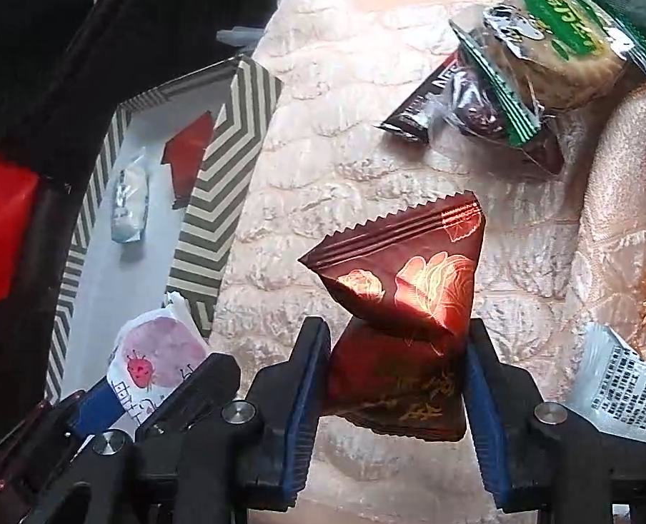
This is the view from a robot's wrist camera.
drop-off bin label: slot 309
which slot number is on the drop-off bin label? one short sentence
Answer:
The drop-off bin label says slot 309.
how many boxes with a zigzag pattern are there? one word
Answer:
One
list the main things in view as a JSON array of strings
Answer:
["red-brown wrapped snack", "zigzag-patterned box", "pink-and-white packet", "clear and green snack pack", "white and grey printed packet", "quilted fabric", "black gripper"]
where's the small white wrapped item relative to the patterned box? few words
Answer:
inside the box
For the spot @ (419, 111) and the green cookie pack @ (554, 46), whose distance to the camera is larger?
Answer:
the spot @ (419, 111)
